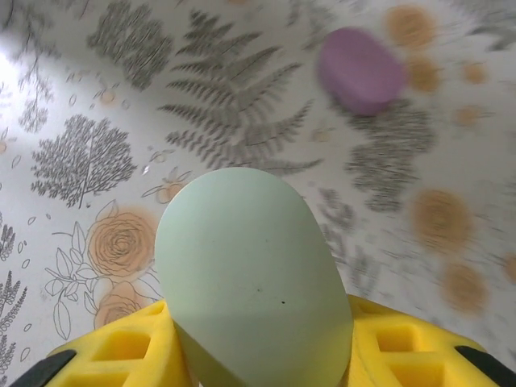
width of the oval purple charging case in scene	6 centimetres
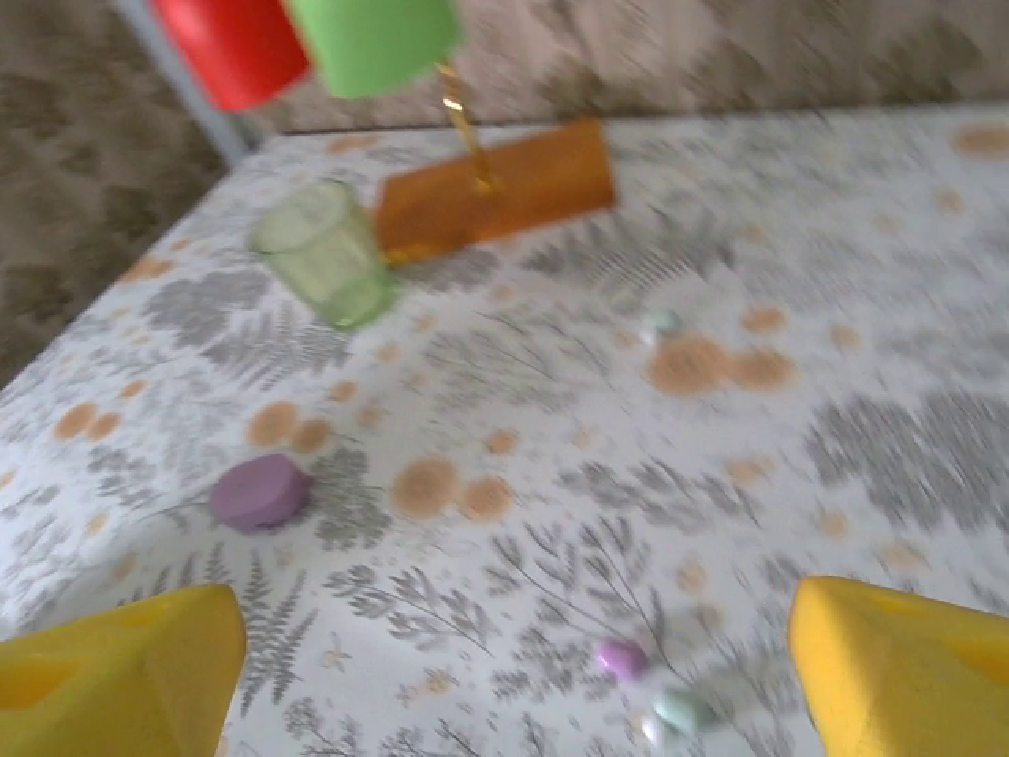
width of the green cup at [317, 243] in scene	7 centimetres
